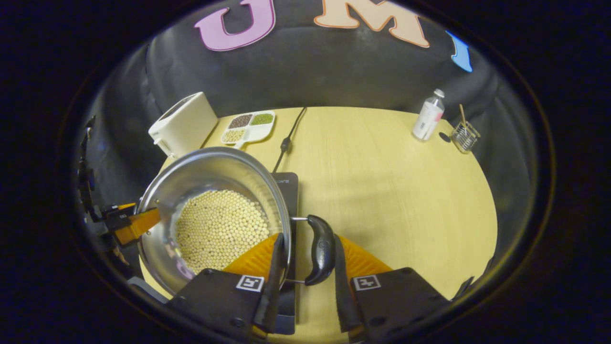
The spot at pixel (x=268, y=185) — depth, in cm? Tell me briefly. About 16.0 cm.
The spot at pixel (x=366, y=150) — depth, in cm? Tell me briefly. About 35.8 cm.
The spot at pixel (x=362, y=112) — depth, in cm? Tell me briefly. About 47.0 cm.
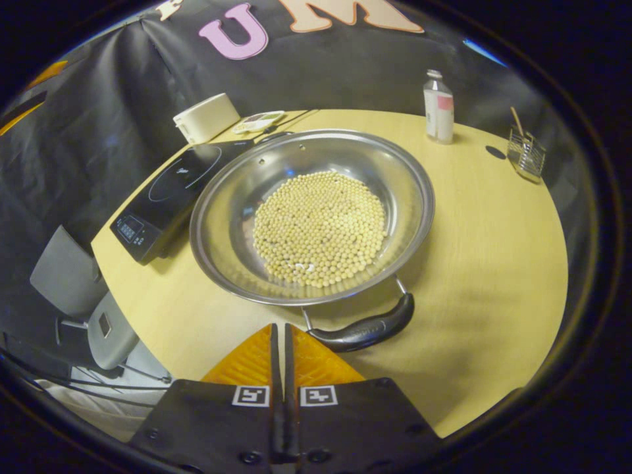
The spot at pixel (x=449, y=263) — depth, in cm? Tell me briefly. About 20.7 cm.
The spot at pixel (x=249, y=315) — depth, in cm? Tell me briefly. About 20.7 cm.
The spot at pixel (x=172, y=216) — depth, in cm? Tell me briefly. About 26.4 cm.
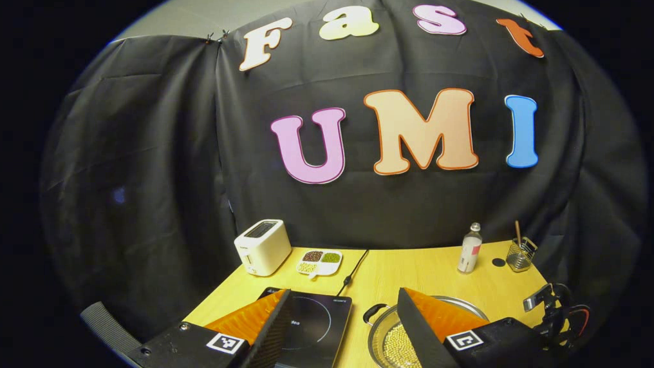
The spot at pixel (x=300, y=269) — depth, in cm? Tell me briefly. About 66.2 cm.
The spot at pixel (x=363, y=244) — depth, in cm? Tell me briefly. About 72.2 cm.
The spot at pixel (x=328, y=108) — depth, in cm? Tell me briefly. About 62.0 cm.
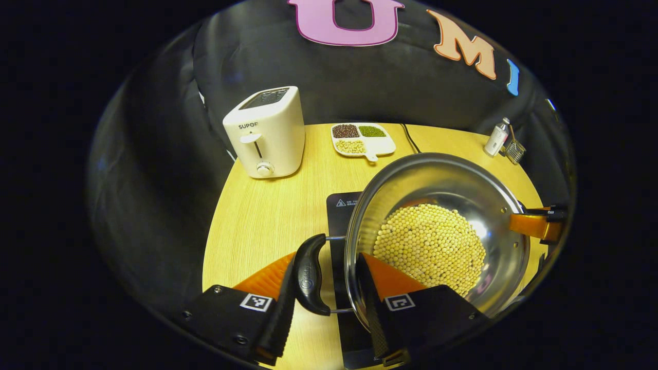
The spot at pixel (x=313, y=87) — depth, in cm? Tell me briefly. About 35.9 cm.
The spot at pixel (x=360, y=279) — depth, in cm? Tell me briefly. About 10.6 cm.
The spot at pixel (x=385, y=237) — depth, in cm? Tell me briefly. About 18.3 cm.
